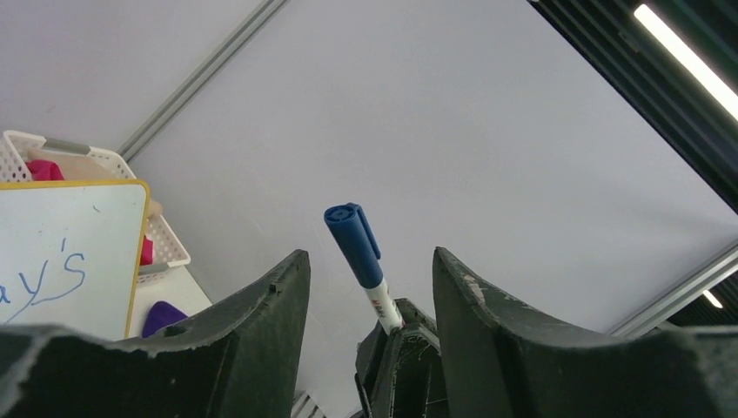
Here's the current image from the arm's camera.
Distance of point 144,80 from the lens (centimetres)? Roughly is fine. 79 cm
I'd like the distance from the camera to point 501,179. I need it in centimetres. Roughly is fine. 77 cm
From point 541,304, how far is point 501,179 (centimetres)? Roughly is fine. 26 cm
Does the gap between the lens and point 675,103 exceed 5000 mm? No
